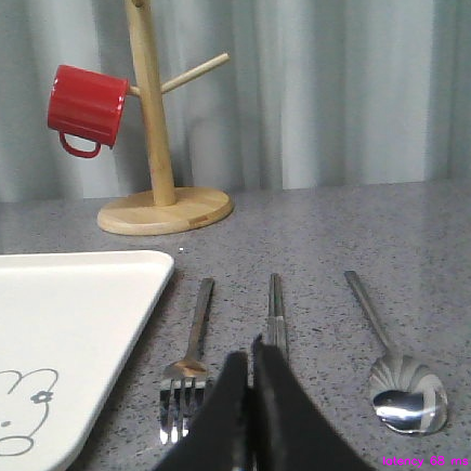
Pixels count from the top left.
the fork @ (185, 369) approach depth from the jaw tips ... 14.2 centimeters
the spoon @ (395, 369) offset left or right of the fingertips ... right 7.5 centimeters
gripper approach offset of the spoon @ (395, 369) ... 14.2 centimeters
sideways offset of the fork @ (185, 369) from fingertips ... left 3.5 centimeters
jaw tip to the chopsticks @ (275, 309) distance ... 25.2 centimeters
